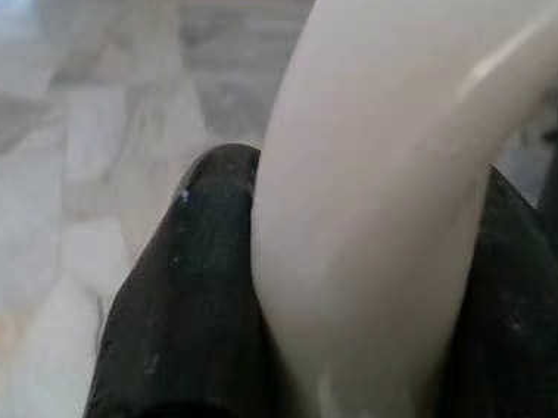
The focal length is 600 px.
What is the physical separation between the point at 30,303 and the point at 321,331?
3.214ft

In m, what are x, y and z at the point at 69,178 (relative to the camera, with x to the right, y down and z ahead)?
(-0.409, -0.060, 1.159)

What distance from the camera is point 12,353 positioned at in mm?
883

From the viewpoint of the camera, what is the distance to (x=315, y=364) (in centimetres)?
6.3

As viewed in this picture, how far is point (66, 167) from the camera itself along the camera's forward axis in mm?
1184

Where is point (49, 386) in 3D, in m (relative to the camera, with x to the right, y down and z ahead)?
(-0.325, 0.250, 0.850)

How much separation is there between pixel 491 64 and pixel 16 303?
0.986 meters

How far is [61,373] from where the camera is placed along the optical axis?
864 millimetres

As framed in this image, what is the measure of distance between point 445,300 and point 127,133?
1263mm

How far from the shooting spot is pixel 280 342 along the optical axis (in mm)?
64

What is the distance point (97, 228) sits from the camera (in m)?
1.062

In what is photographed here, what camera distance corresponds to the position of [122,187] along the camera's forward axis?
3.751ft

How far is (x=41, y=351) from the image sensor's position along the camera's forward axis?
2.914ft

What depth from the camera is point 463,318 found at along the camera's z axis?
64 mm

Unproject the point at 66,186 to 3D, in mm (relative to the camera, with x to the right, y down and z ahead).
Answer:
(-409, -45, 1141)
